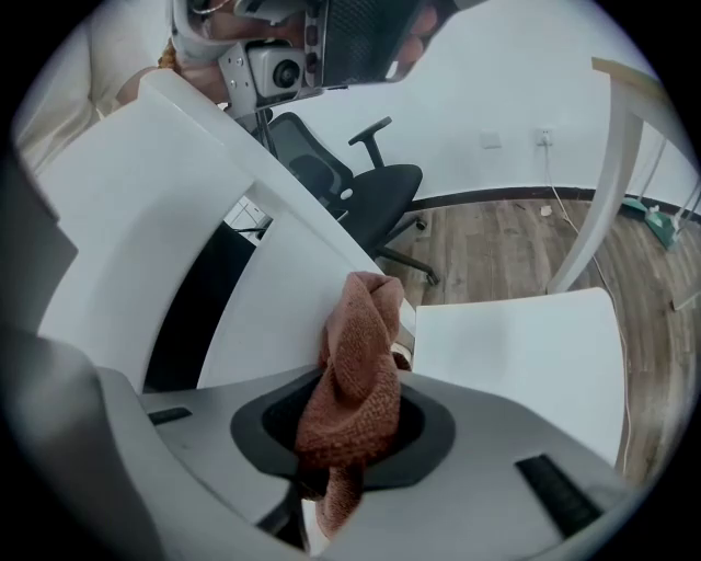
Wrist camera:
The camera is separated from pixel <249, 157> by 8.2 centimetres.
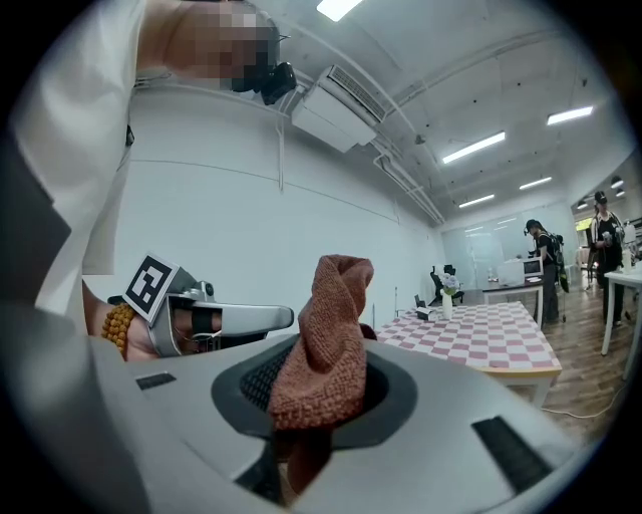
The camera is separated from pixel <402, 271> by 250.1 centimetres.
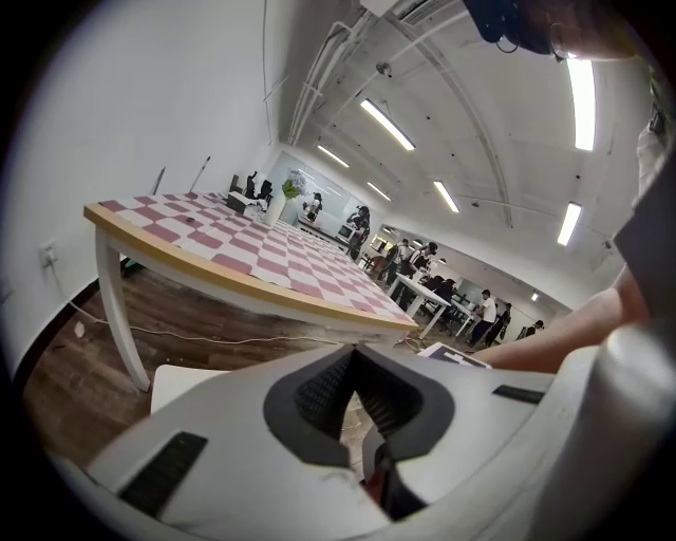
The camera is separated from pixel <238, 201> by 60.9 centimetres.
